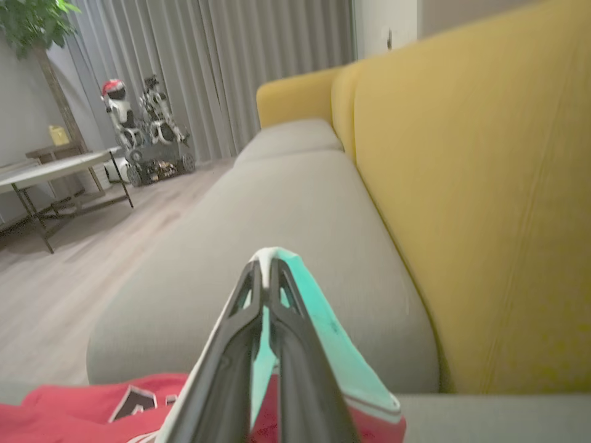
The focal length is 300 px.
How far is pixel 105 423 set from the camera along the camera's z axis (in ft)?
0.96

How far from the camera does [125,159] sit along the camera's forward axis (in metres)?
3.08

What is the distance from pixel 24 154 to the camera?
97.23 inches

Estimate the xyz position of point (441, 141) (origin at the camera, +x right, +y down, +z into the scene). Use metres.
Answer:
(0.190, -0.105, 0.427)

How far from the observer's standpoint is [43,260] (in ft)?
5.28

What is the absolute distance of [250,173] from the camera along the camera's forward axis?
1158mm

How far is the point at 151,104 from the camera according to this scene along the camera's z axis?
301.3 centimetres

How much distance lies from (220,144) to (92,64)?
1666mm

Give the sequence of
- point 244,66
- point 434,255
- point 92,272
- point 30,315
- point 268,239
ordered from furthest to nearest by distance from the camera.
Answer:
point 244,66, point 92,272, point 30,315, point 268,239, point 434,255

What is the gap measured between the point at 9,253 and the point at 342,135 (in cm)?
228.5

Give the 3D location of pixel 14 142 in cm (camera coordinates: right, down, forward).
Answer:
(-243.1, -70.1, 238.6)

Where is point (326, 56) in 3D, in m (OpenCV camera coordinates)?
(0.303, -1.660, 3.235)

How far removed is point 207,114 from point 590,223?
363.5cm

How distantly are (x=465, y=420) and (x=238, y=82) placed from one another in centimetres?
357.8

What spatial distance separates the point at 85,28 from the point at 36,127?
1309 millimetres

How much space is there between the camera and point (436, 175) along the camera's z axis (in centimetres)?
44.5

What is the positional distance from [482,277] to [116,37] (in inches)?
160.44

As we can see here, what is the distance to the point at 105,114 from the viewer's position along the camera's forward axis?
345.2cm

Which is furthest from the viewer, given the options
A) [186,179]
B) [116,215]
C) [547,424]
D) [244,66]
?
[244,66]

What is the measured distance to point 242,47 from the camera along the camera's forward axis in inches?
126.07

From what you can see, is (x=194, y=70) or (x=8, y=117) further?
(x=194, y=70)

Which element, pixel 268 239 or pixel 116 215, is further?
pixel 116 215

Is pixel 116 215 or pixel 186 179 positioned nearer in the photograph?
pixel 116 215
